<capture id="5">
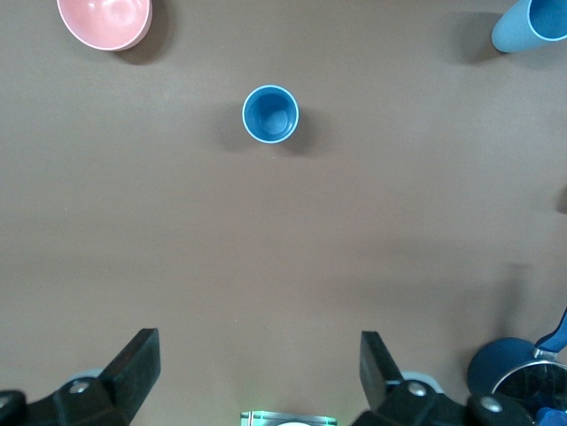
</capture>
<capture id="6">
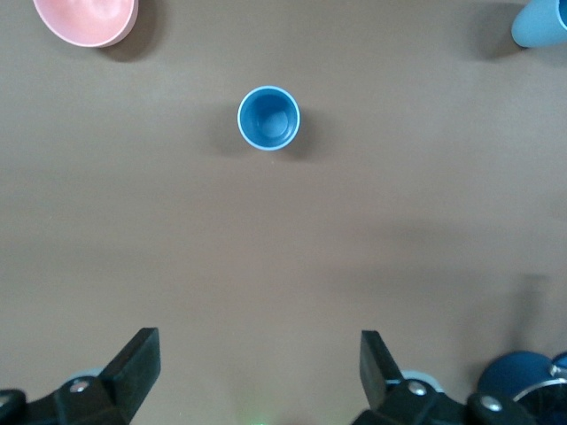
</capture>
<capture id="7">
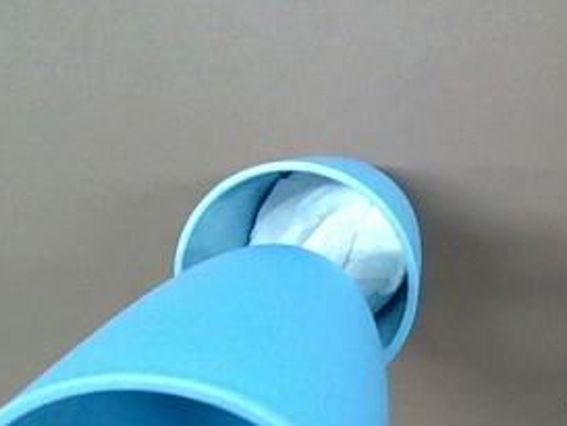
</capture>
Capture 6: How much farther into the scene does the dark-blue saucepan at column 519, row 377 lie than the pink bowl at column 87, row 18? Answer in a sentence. Depth difference is 7.9 cm.
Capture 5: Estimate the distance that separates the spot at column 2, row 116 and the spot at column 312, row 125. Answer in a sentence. The distance is about 53.1 cm.
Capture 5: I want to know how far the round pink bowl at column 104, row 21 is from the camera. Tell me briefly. Roughly 53.7 cm.
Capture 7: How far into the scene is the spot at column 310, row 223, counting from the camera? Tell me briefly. Around 32.0 cm.
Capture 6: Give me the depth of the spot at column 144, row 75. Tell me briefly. Maybe 52.1 cm.
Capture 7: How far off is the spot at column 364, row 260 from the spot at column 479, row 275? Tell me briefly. Looks like 6.6 cm.
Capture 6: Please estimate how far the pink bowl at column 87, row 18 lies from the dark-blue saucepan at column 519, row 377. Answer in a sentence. The distance is about 87.7 cm.
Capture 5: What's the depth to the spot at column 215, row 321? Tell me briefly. About 65.7 cm.
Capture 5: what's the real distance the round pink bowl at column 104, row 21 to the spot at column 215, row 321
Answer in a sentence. That's roughly 54.4 cm.
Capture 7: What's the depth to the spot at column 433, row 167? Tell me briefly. About 34.7 cm.
